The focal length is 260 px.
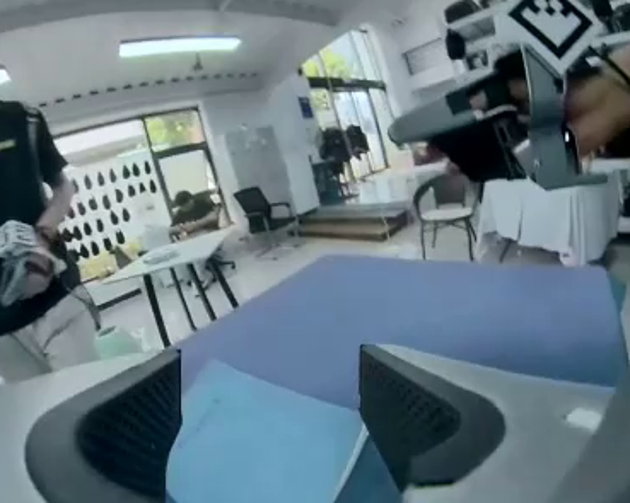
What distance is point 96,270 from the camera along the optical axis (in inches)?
125.87

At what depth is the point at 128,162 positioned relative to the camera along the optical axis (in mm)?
3343

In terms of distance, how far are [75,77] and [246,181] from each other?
306.2 cm

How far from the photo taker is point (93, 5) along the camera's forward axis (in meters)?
1.073

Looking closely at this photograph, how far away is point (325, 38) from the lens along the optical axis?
10.778 feet

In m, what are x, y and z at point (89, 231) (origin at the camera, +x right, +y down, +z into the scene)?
(-3.444, -0.230, 3.093)

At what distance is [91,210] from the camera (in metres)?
3.077

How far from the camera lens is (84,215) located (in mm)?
3015

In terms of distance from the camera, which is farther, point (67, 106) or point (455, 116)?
point (67, 106)

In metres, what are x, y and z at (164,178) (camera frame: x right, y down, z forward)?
(-2.492, -1.196, 3.732)

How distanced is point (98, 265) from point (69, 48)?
10.127 feet

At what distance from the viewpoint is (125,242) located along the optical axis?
3.437 metres

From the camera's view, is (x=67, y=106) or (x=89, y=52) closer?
(x=89, y=52)

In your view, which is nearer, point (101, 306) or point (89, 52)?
point (89, 52)

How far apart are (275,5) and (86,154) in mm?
3520

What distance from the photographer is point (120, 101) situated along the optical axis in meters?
2.922

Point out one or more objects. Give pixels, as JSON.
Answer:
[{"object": "notebook", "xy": [262, 462]}]

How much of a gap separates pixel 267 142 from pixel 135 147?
7.391 ft
